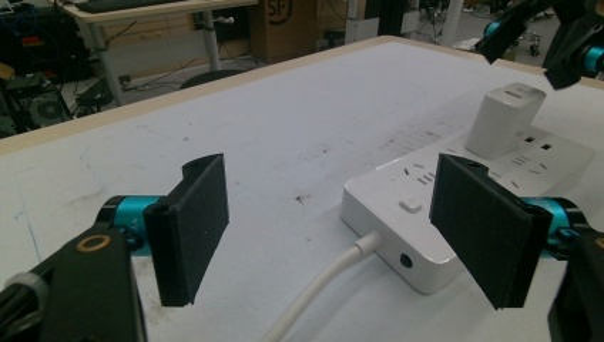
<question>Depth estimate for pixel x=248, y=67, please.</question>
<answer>2.548 meters</answer>
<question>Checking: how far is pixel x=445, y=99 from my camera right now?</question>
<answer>0.420 meters</answer>
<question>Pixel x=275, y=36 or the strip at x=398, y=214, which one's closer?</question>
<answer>the strip at x=398, y=214</answer>
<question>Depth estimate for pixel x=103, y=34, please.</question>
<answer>1.452 meters</answer>
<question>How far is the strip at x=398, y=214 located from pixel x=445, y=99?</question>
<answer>0.286 meters</answer>
